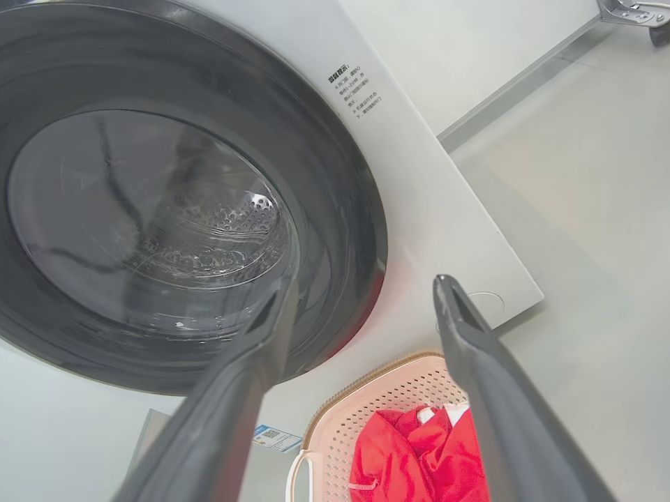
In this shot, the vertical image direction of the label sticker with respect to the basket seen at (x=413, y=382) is up.
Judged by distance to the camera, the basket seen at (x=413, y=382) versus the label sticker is farther.
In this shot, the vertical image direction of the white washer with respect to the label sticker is down.
